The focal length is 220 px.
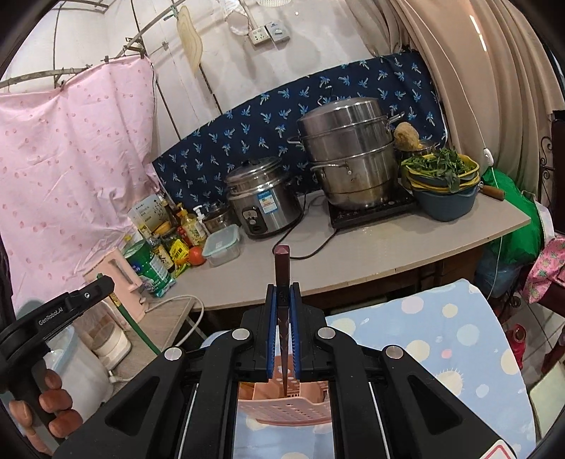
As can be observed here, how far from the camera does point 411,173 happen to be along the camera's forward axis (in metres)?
0.499

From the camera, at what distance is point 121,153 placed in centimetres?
76.5

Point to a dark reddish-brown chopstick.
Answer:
(282, 278)

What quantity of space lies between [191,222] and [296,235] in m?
0.505

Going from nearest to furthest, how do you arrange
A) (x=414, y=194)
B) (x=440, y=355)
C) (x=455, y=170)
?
1. (x=440, y=355)
2. (x=455, y=170)
3. (x=414, y=194)

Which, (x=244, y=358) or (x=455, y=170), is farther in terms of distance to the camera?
(x=455, y=170)

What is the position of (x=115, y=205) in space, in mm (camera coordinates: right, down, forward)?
(-781, -149, 786)

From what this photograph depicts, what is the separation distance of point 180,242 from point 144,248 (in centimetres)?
22.0

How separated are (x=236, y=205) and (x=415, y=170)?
59.9 centimetres

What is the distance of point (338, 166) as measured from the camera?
562 mm

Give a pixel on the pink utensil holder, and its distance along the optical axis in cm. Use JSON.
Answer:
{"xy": [289, 405], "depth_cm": 20.4}

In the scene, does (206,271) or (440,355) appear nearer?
(440,355)

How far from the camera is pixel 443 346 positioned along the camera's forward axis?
265 millimetres

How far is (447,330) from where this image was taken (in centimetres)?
28.5

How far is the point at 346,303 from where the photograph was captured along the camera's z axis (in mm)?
568

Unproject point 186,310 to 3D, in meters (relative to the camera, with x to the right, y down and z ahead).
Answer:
(-0.282, 0.212, 0.561)

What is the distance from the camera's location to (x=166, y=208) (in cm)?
94.5

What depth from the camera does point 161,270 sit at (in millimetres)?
740

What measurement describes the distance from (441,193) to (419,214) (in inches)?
5.73
